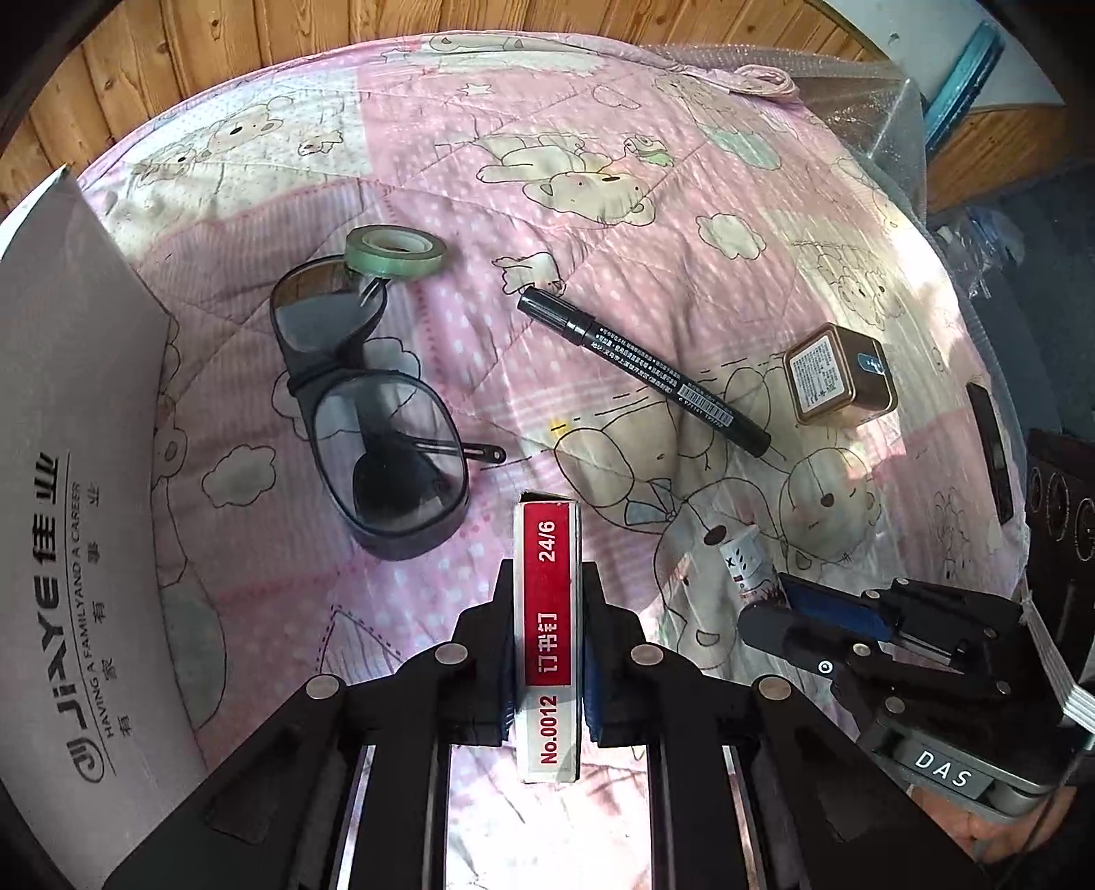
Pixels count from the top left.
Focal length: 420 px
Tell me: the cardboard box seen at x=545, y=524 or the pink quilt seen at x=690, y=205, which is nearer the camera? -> the cardboard box
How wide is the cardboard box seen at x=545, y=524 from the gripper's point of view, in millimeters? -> 14mm
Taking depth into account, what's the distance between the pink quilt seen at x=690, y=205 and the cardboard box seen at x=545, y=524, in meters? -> 0.264m
